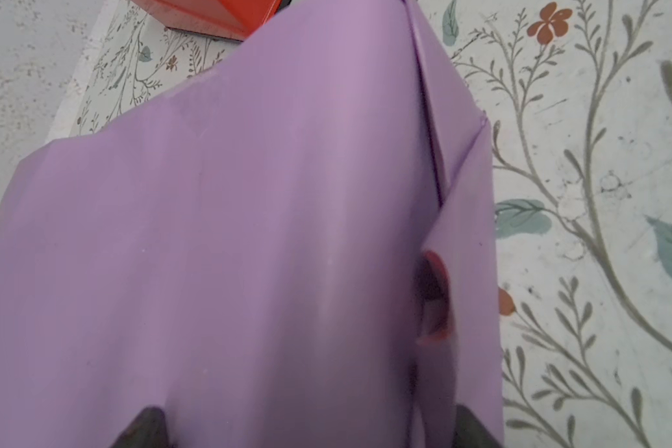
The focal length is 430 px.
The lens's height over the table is 0.140 meters.
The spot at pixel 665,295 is 0.000 meters above the table.
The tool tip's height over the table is 0.058 meters.
